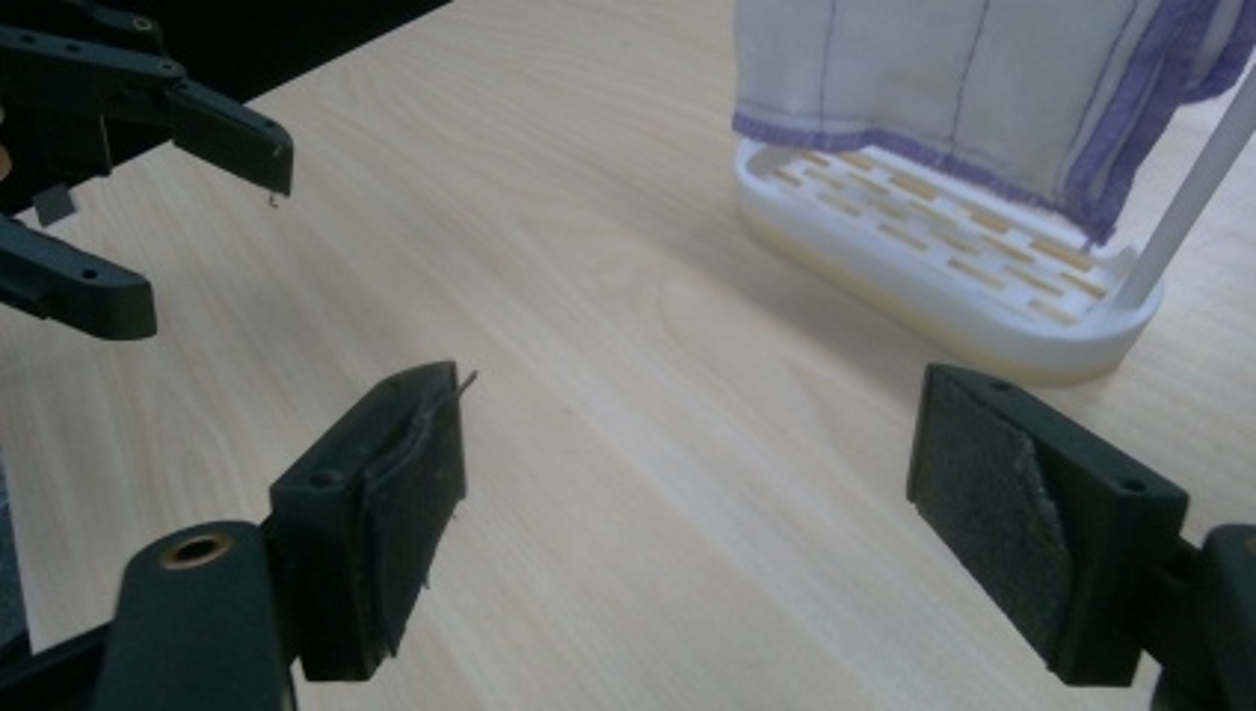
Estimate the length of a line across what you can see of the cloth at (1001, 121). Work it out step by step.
Actual span: about 12.2 cm
Opposite edges: (733, 121), (1168, 121)
Span in the image = 1168 - 733 = 435 px
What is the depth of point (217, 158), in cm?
22.2
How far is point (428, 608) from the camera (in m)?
0.206
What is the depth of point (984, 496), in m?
0.084
